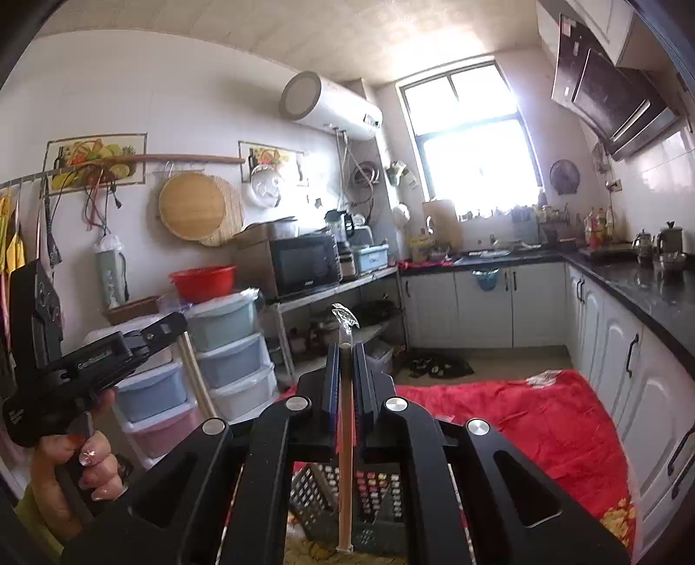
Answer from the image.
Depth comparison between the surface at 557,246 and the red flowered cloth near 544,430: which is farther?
The surface at 557,246.
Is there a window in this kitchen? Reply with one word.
Yes
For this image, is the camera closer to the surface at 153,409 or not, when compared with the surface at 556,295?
Yes.
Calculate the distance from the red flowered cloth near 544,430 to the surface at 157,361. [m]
1.10 m.
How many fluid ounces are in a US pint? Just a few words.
16 US fluid ounces
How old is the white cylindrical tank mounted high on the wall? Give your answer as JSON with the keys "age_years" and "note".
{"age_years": null, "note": "The photo doesn't show how old the tank is."}
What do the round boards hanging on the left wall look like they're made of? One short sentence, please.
They look like they're made of wood.
